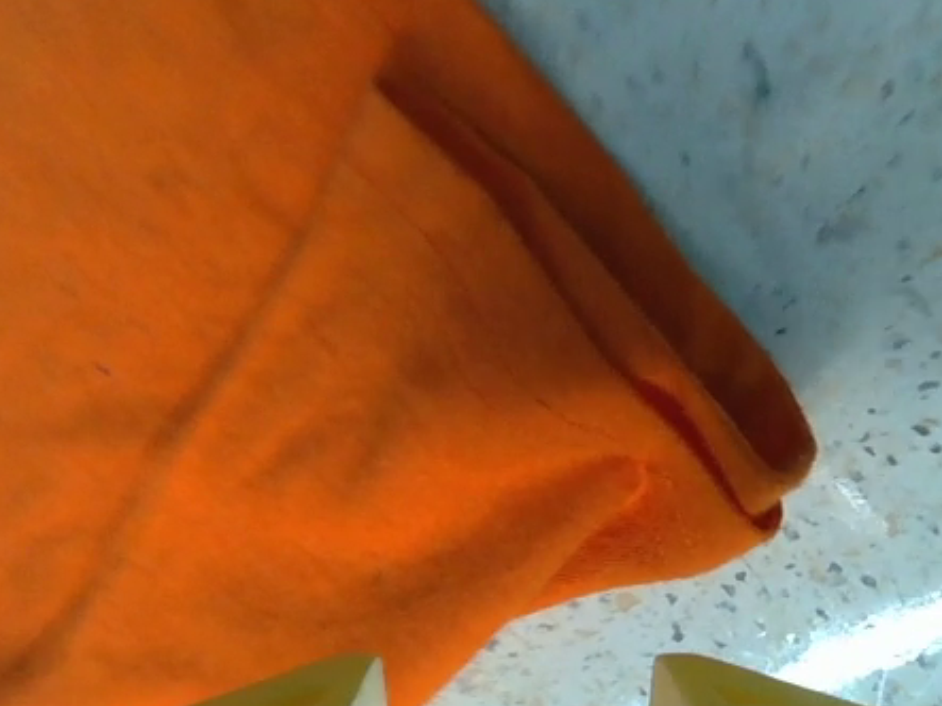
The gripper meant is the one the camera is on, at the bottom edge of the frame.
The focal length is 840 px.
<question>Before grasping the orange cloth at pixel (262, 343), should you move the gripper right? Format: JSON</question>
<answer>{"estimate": false}</answer>
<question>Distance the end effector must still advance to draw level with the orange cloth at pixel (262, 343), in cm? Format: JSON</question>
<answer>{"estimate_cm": 7.6}</answer>
